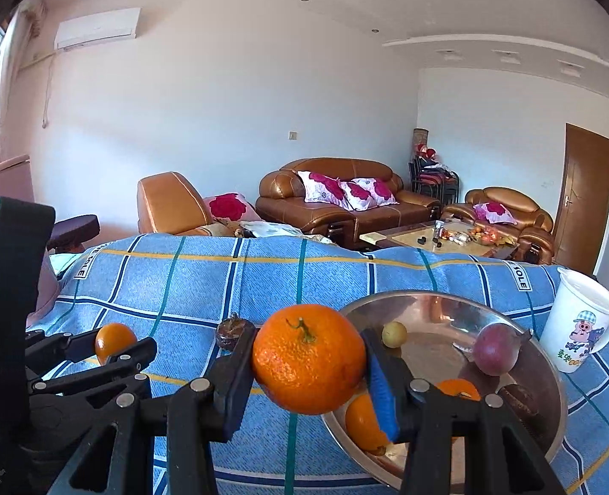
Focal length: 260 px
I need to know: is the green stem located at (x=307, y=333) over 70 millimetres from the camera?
Yes.
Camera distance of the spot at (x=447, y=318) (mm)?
256
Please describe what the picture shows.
The picture shows a black gripper holding an orange fruit above a cloth-covered table with other fruit, in a living room with brown sofas.
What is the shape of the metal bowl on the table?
The metal bowl is round.
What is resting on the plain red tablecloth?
The tablecloth is not plain red but blue with a striped pattern, and a metal bowl and pieces of fruit are resting on it.
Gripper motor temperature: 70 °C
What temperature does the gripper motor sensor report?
70 °C
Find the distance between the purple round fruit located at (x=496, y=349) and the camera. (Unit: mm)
178
